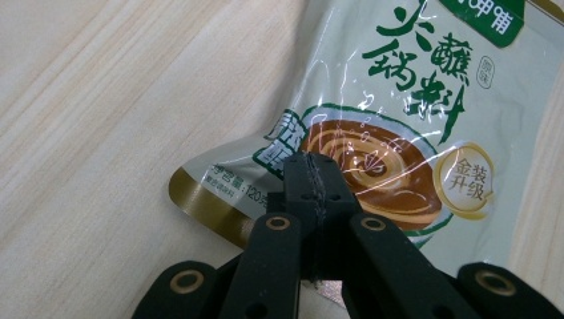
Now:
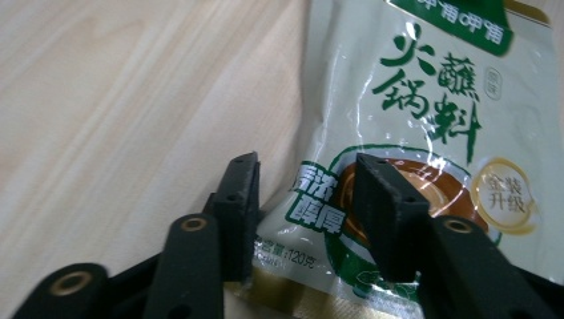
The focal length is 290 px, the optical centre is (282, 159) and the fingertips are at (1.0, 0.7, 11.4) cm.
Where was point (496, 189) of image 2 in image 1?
[461, 173]
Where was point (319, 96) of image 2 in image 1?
[309, 47]
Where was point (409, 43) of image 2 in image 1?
[409, 16]
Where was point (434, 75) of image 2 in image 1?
[428, 51]
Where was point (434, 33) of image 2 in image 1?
[438, 11]
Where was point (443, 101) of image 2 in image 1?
[431, 78]
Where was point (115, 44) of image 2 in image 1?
out of view
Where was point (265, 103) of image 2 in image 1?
[251, 55]
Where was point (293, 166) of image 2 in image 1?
[274, 112]
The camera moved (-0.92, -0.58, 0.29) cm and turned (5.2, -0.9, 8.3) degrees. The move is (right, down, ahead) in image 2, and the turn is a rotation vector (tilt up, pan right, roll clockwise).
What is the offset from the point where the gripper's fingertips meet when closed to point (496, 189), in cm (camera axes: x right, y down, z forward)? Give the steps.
Match in image 1: (461, 173)
Lens distortion: small
Without the rotation = (461, 173) rotated by (-5.2, 0.9, -8.3) degrees = (470, 173)
Disparity in x = 470 - 496 = -26 px
Pixels from centre = 470 - 282 = 188 px
Depth = (focal length * move right - pixels from centre * move ahead) / disparity = (290 * (-0.92) - 188 * 0.29) / (-26) = (-266.8 - 54.52) / (-26) = -321.32 / (-26) = 12.4 cm
Right of the camera ~ 9.3 cm
Down from the camera ~ 1.3 cm
Offset = (right, down, depth) - fingertips = (9.3, 1.3, 12.4) - (1.0, 0.7, 11.4) = (8.3, 0.6, 1.0) cm
If I closed now, would that point be between the fingertips? no
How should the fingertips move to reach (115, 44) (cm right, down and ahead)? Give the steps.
Match in image 1: out of view, so can't triangulate
Depth ~ 13.3 cm
Right of the camera ~ -7.8 cm
Down from the camera ~ -5.4 cm
Offset = (right, down, depth) - fingertips = (-7.8, -5.4, 13.3) - (1.0, 0.7, 11.4) = (-8.8, -6.1, 1.9) cm
If I closed now, would that point be between the fingertips? no
